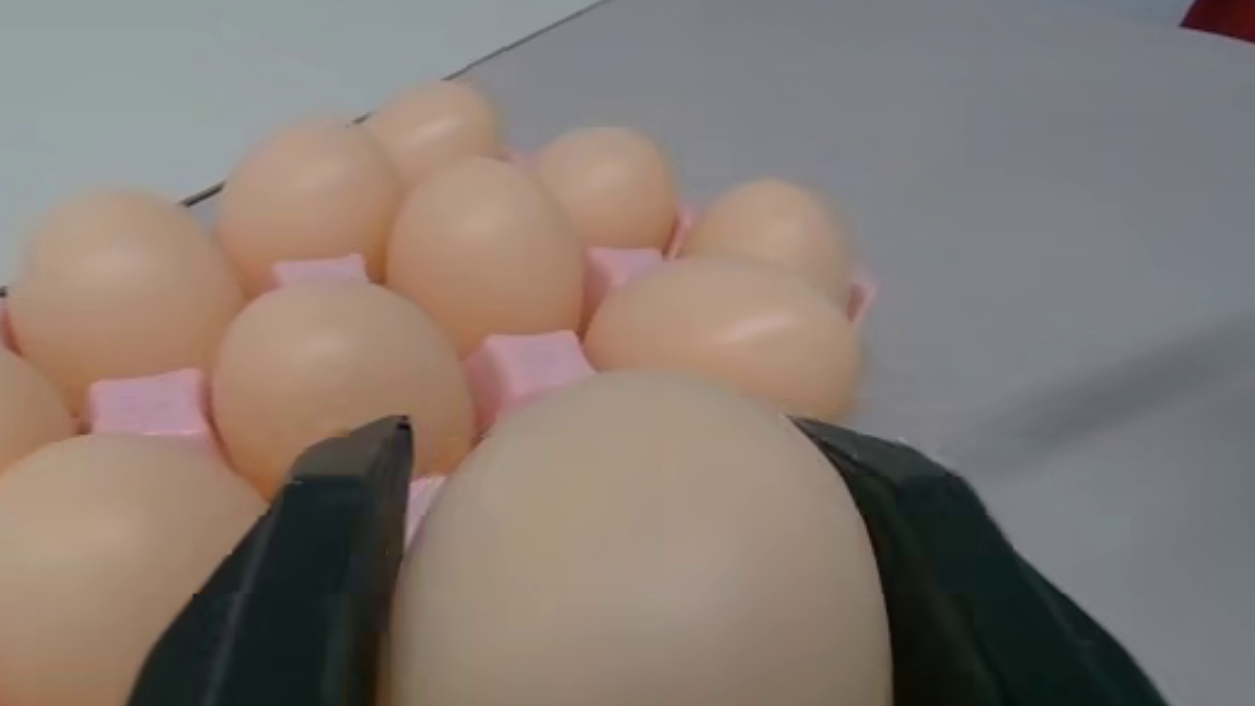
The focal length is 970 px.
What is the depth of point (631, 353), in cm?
16.5
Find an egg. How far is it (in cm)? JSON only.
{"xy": [638, 677], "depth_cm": 6.4}
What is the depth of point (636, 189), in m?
0.207
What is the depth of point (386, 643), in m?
0.076
